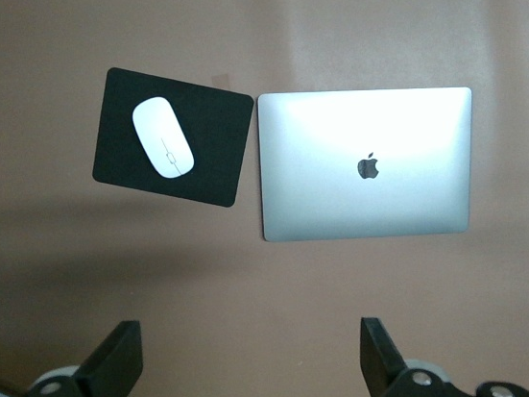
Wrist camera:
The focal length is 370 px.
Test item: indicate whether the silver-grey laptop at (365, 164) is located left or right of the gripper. Right
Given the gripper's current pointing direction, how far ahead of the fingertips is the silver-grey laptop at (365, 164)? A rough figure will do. Approximately 38 cm
